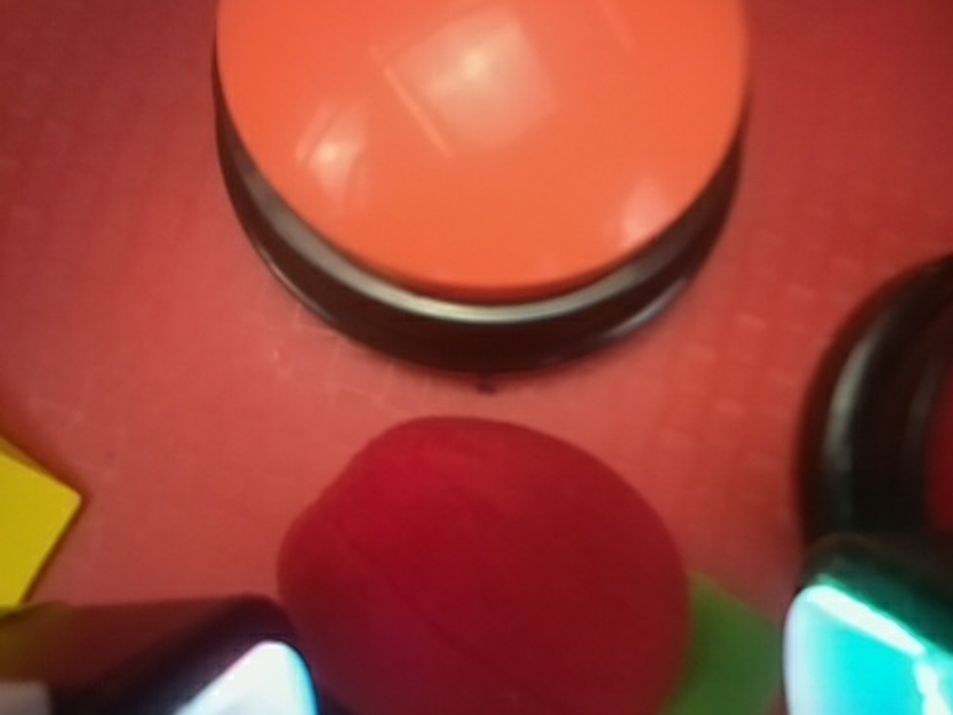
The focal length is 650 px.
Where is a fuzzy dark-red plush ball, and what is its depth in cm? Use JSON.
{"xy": [480, 593], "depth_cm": 7.2}
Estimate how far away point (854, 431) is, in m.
0.106
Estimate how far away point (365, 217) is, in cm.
8.0
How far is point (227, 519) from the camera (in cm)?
10.9
